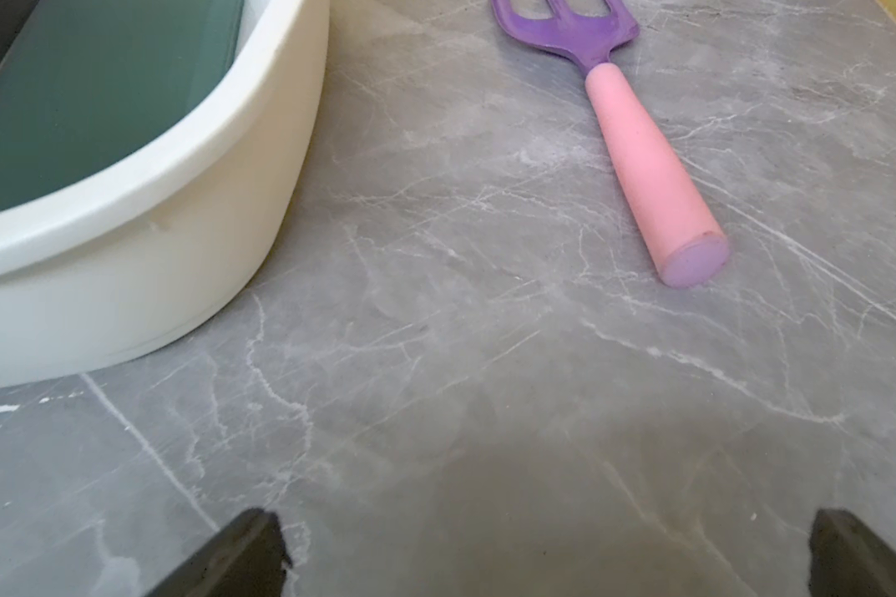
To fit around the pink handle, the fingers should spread two centimetres.
